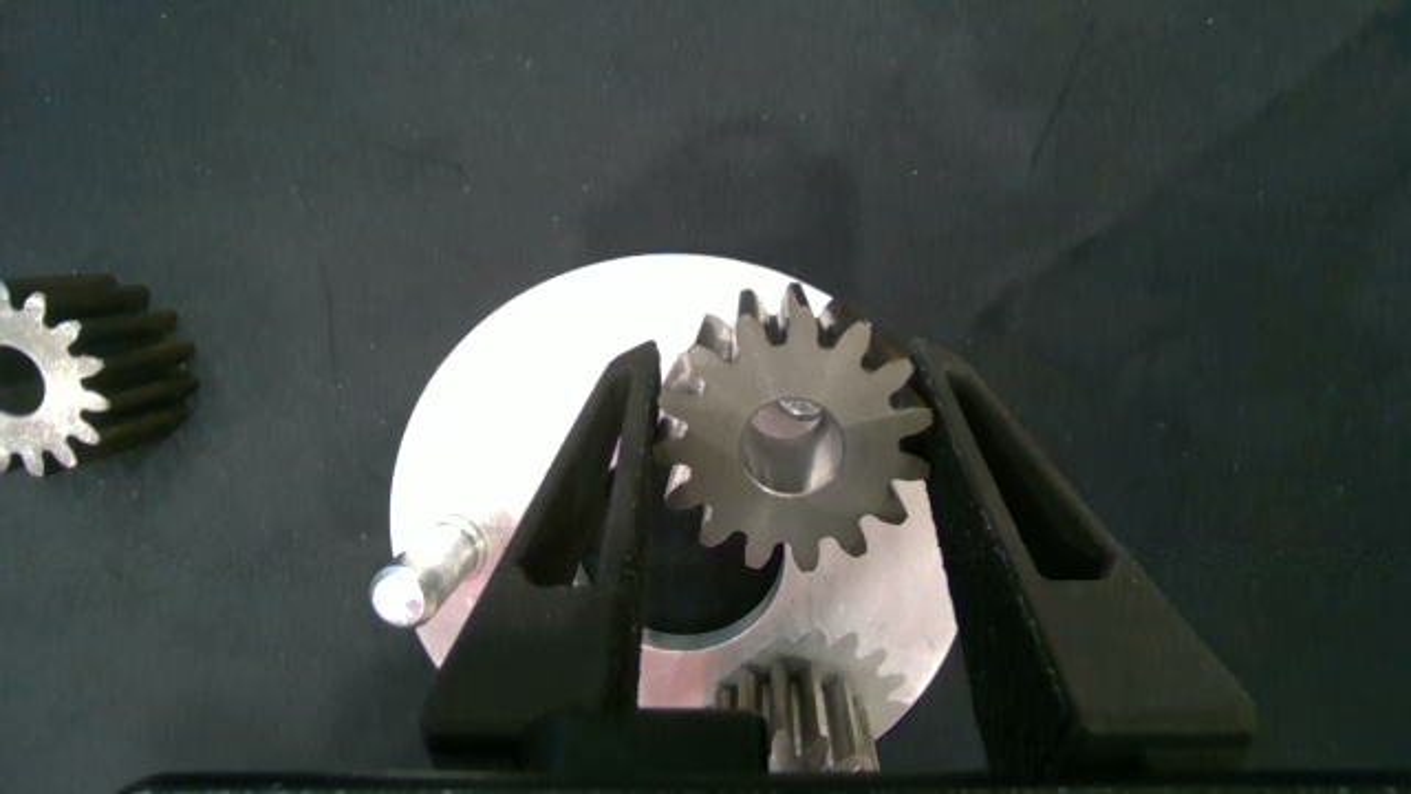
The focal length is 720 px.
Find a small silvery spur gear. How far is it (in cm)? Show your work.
Position in the image: (785, 488)
Endpoints: (741, 530), (855, 314)
Apparent size = √((855 − 741)² + (530 − 314)²) = 244 px
Physical size ≈ 3.7 cm
Depth = focal length × physical size / apparent size = 720 × 3.7 / 244 = 10.9 cm
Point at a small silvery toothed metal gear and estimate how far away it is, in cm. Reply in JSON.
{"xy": [95, 378], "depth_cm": 14.9}
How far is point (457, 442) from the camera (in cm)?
16.4
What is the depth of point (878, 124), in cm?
15.0
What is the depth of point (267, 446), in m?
0.176
